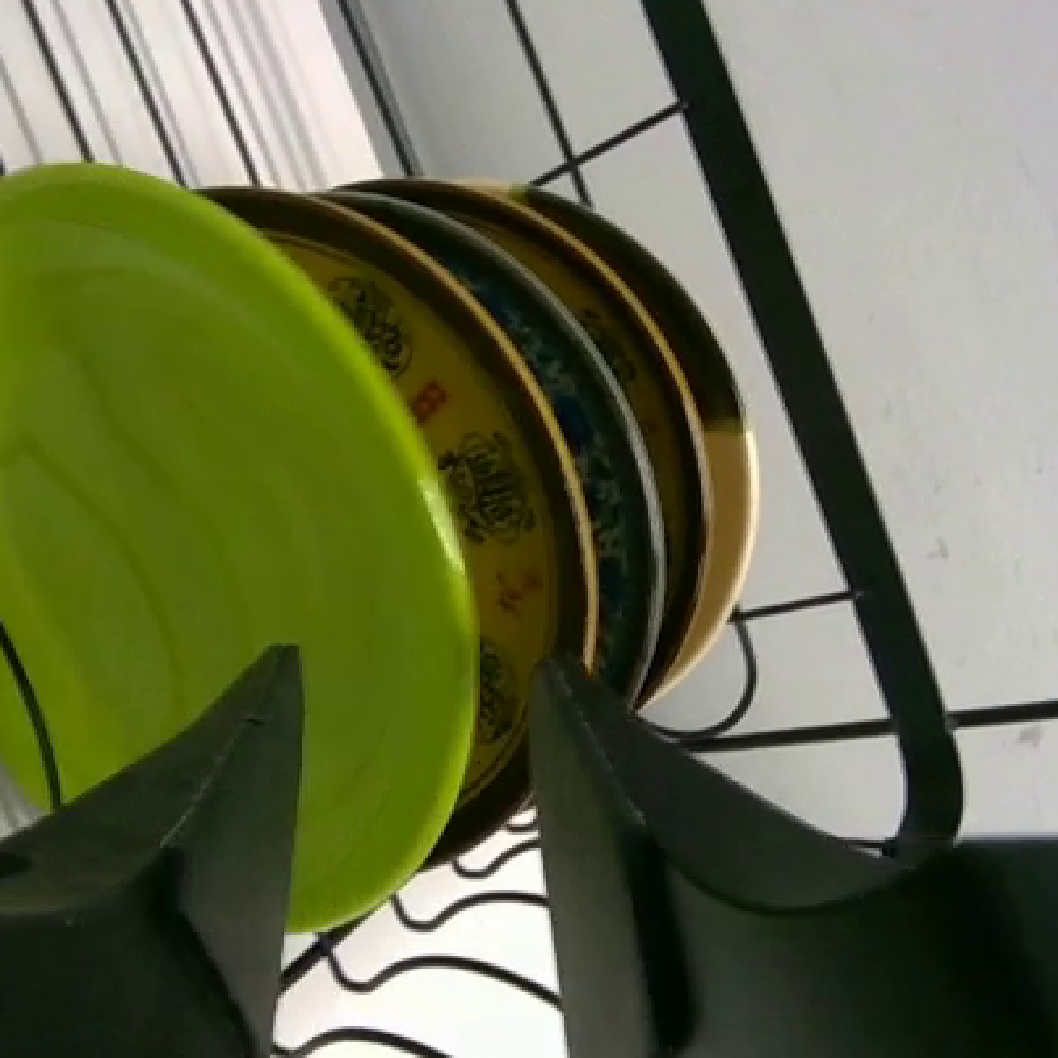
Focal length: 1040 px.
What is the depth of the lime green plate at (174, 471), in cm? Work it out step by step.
Actual size ≈ 13.9 cm
Edge pixels: (23, 174), (383, 895)
Size in pixels = sqrt((383 - 23)^2 + (895 - 174)^2) = 806 px
Depth = focal length * actual size / size in pixels = 1040 * 13.9 / 806 = 17.9 cm
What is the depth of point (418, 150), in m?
0.446
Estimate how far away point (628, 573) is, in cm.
19.3
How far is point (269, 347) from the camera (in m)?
0.160
